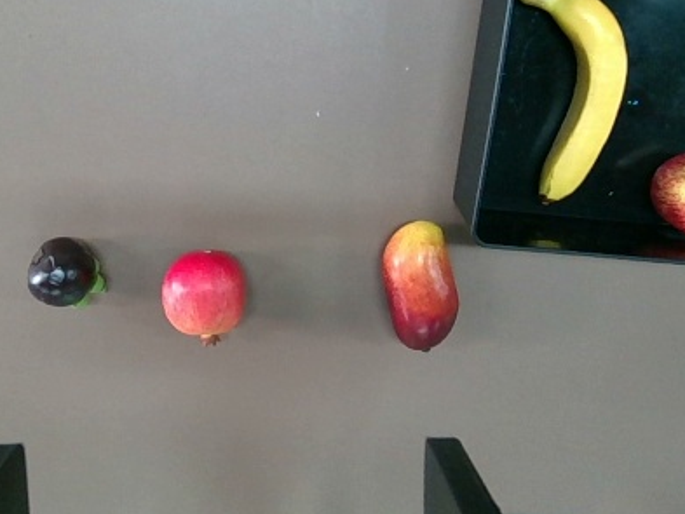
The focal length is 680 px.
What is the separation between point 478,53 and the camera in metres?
0.59

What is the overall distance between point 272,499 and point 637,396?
390 millimetres

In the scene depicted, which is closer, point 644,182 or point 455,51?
point 455,51

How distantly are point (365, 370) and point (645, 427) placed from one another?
0.980ft

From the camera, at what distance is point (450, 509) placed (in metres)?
0.13

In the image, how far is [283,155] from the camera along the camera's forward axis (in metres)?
0.62

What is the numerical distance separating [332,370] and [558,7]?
0.40 meters

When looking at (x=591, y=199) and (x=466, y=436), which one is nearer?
(x=591, y=199)

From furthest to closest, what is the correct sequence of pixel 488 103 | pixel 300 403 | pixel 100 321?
pixel 300 403, pixel 100 321, pixel 488 103

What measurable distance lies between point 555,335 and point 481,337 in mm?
73

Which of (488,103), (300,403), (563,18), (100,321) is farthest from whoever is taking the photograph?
(300,403)

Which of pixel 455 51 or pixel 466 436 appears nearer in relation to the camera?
pixel 455 51

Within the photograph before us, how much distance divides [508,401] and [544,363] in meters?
0.05

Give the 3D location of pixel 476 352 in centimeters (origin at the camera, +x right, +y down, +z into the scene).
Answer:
(13.2, 9.4, 70.1)

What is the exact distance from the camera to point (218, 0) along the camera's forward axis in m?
0.57

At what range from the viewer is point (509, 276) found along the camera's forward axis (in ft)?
2.23

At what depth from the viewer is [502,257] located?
2.208 feet

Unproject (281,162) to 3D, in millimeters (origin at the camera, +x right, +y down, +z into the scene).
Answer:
(-57, -88, 622)

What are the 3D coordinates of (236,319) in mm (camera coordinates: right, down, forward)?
(-97, 56, 612)

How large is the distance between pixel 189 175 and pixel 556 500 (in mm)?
516

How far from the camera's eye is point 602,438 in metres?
0.74

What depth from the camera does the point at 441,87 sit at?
2.028ft

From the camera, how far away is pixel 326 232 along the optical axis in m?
0.65
